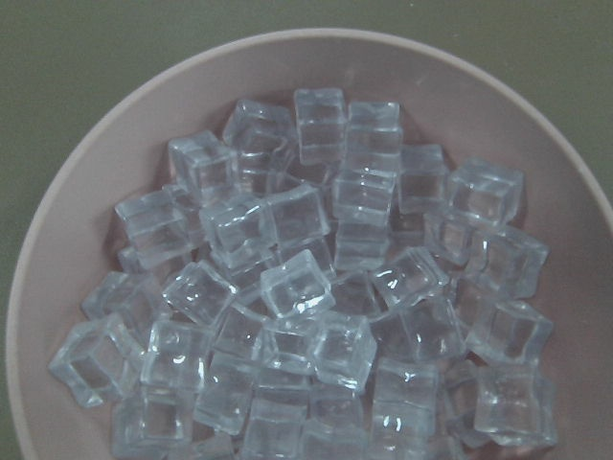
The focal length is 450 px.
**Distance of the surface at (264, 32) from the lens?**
Approx. 0.267 m

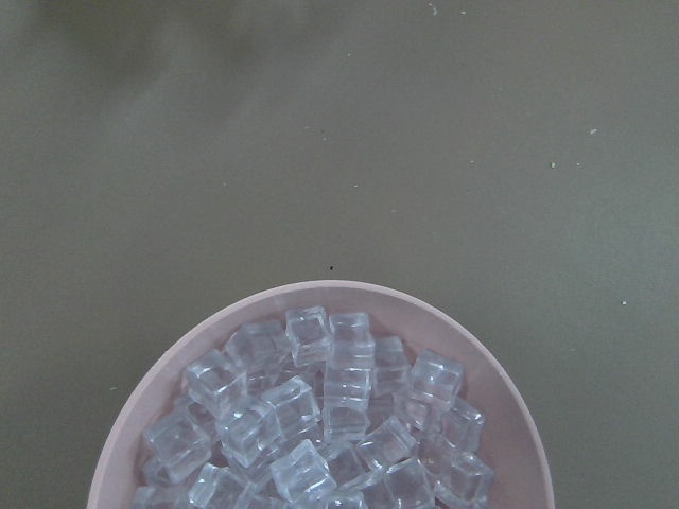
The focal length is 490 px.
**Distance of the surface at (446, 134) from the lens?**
Approx. 0.382 m

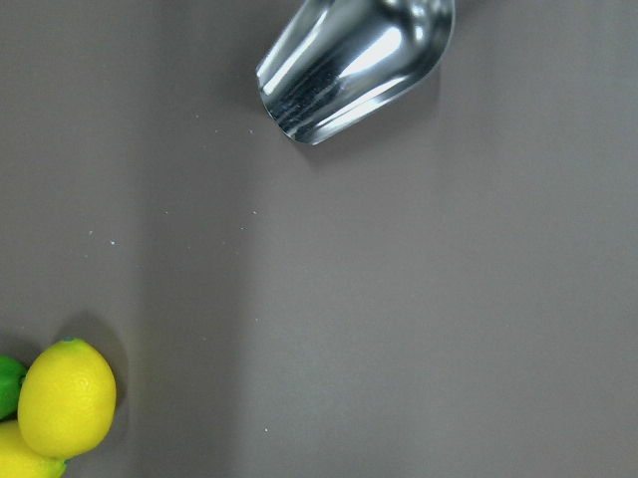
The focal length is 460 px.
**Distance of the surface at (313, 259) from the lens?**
Approx. 0.363 m

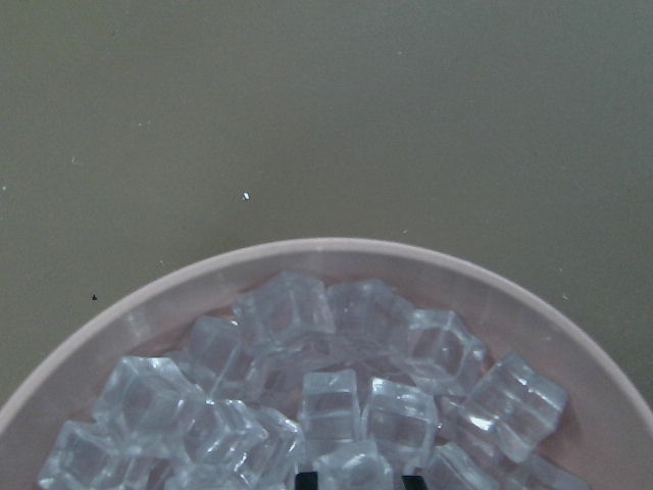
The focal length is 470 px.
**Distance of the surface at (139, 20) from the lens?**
Approx. 0.227 m

